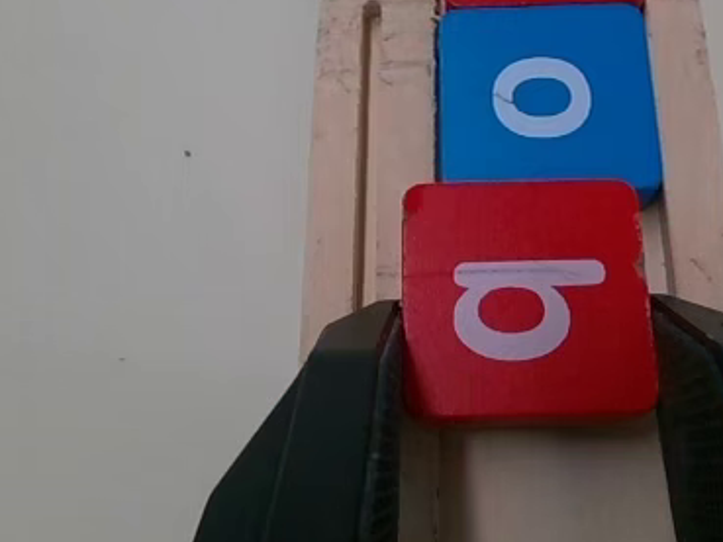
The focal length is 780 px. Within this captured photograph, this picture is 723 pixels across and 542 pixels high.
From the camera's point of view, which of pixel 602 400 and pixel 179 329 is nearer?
pixel 602 400

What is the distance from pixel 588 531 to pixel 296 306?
52 millimetres

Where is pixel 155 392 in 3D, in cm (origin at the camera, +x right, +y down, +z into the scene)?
(-2.9, 1.8, 11.6)

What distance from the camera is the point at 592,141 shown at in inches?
4.17

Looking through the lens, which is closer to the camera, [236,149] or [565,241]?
[565,241]

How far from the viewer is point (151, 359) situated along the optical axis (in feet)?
0.39

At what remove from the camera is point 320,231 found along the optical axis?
0.378ft

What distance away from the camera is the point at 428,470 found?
9.9cm

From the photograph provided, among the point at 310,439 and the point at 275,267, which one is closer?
the point at 310,439

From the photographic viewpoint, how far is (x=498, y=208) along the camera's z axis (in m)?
0.10

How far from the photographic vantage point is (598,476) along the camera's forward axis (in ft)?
0.31

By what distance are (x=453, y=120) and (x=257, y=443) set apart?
0.190 feet

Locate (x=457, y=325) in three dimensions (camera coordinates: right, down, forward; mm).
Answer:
(12, 7, 93)

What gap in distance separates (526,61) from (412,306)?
0.139ft

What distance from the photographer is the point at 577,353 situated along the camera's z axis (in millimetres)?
88

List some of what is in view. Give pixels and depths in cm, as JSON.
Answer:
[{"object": "wooden tray", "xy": [341, 98], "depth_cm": 12.0}]

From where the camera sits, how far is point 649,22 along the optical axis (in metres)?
0.12
